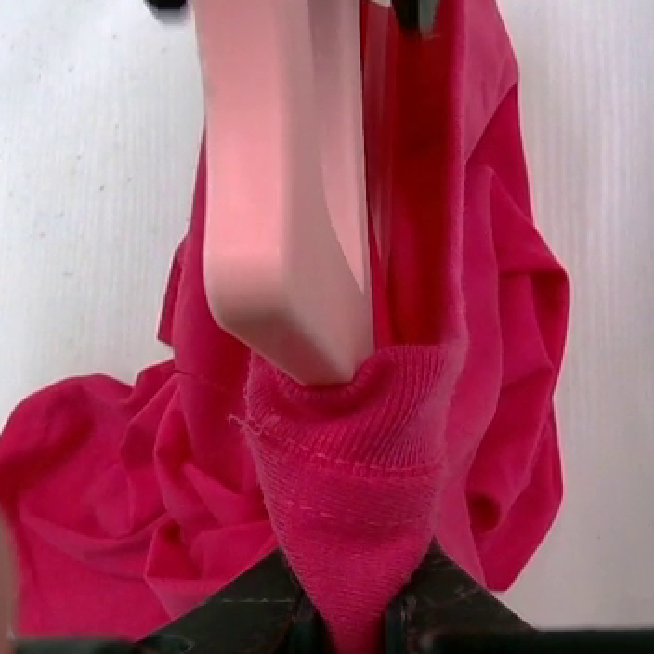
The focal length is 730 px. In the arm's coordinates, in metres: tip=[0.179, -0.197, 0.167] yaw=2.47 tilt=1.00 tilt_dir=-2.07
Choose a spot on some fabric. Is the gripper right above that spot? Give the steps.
Fabric: pixel (142, 493)
Going straight down, the gripper lands at: (365, 509)
Error right in the picture ≈ -0.146 m
Error up in the picture ≈ 0.003 m
Picture right, in the arm's axes = (cos(yaw), sin(yaw)) = (cos(2.47), sin(2.47)) = (-0.783, 0.622)
Picture up, in the arm's axes = (-sin(yaw), cos(yaw)) = (-0.622, -0.783)
Move = error right × picture right + error up × picture up = -0.146 × (-0.783, 0.622) + 0.003 × (-0.622, -0.783) = (0.112, -0.093) m
New position = tip + move = (0.179, -0.197) + (0.112, -0.093) = (0.291, -0.290) m
Length of the move = √(0.112² + (-0.093)²) = 0.146 m
Lined up (within 0.02 m)? 0.146 ≥ 0.02, so no
